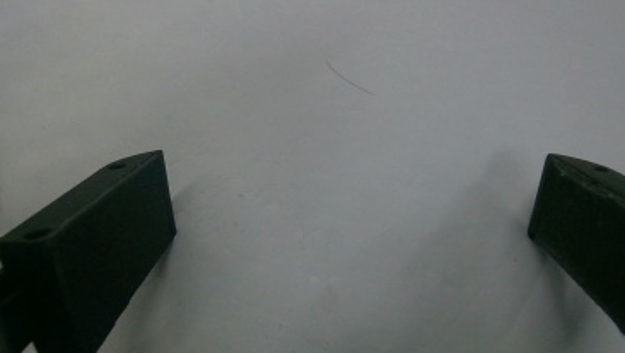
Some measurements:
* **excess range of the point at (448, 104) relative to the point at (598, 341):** 2.8cm.
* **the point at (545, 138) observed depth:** 10.8cm.
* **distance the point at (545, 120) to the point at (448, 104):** 3.0cm.
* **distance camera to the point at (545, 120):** 11.0cm.
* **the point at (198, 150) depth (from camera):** 10.7cm.
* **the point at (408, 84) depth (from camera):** 11.6cm.
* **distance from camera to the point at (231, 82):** 11.7cm.
